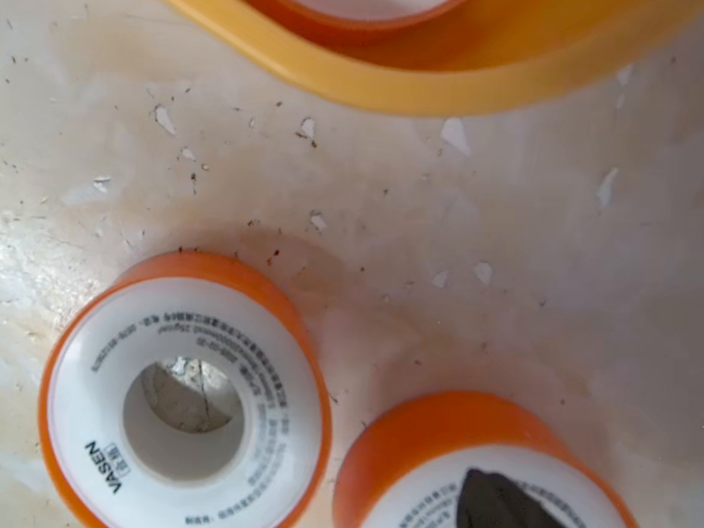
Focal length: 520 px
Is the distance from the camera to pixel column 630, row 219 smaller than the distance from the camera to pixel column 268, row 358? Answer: No
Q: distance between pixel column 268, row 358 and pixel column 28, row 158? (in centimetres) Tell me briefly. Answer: Close to 8.5 cm.
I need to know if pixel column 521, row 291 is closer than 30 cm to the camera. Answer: Yes
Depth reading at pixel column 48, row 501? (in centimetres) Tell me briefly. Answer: Somewhere near 15.1 cm.
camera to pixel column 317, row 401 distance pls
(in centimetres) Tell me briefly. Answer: Around 13.1 cm.
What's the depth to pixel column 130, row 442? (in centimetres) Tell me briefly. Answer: Somewhere near 12.8 cm.
